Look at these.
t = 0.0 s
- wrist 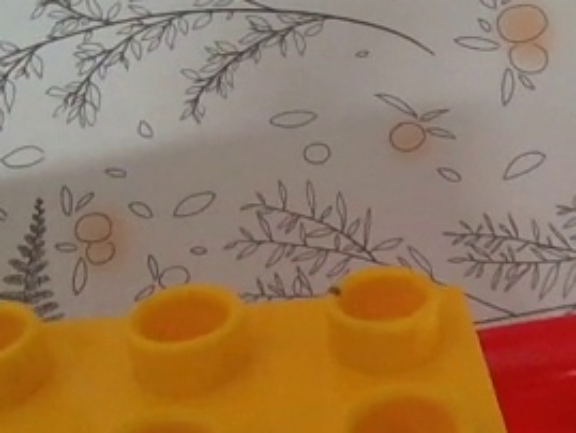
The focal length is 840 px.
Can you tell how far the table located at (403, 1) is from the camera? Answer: About 22.1 cm.
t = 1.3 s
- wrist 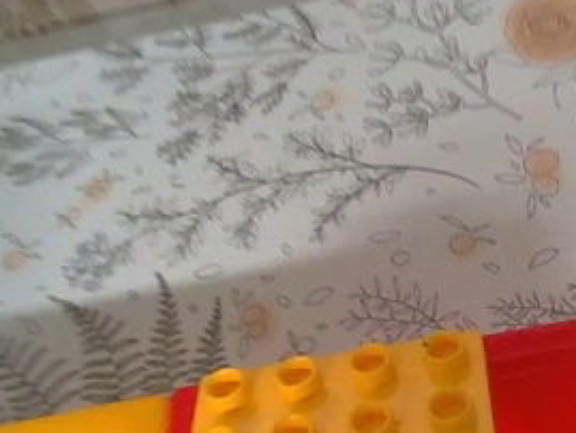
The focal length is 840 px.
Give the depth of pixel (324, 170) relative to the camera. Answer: About 32.8 cm.
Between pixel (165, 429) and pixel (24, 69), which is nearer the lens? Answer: Pixel (165, 429).
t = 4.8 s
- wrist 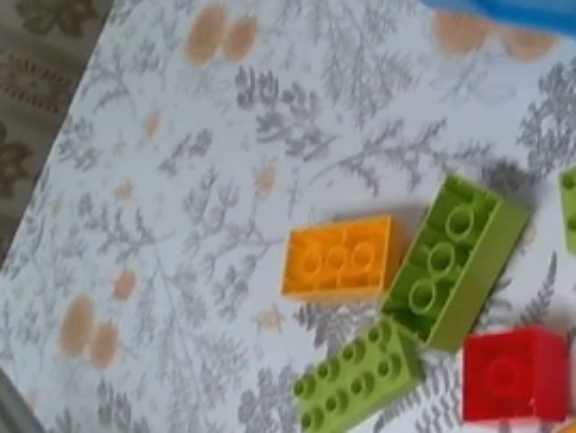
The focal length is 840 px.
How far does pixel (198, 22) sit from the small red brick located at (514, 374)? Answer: About 36.1 cm.
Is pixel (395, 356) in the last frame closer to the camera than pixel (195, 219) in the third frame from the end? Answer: No.
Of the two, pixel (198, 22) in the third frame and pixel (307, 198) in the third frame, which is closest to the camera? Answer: Pixel (307, 198) in the third frame.
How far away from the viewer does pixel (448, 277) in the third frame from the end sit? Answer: About 19.3 cm.
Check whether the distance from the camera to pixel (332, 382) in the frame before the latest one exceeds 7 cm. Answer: Yes.
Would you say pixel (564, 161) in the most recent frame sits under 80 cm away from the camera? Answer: Yes.
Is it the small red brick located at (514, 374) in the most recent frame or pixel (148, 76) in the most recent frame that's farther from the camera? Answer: Pixel (148, 76) in the most recent frame.
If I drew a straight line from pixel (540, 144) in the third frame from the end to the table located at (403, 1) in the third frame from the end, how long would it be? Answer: About 5.3 cm.
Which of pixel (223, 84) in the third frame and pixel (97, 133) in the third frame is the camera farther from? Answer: Pixel (97, 133) in the third frame.
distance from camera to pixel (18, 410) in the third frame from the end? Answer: About 7.0 cm.
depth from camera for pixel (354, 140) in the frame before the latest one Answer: About 33.0 cm.
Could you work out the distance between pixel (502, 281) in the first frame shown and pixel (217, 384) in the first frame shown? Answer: About 13.4 cm.
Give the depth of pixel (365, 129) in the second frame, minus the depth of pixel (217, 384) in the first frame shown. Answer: 26.3 cm.
